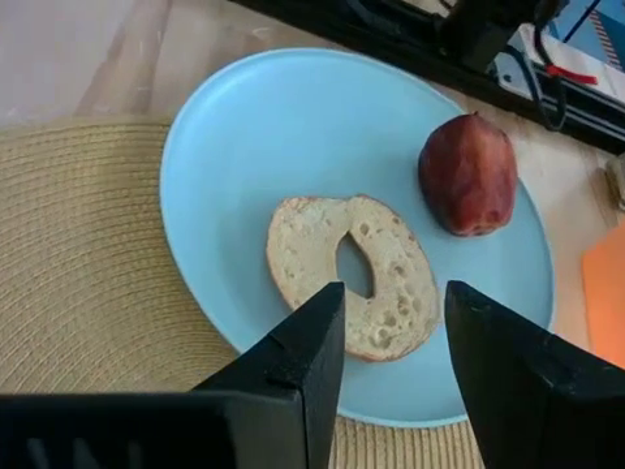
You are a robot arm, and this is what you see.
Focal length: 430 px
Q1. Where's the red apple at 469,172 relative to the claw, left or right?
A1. Right

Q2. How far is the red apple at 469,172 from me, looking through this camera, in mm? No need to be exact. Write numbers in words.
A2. Two hundred sixty-eight millimetres

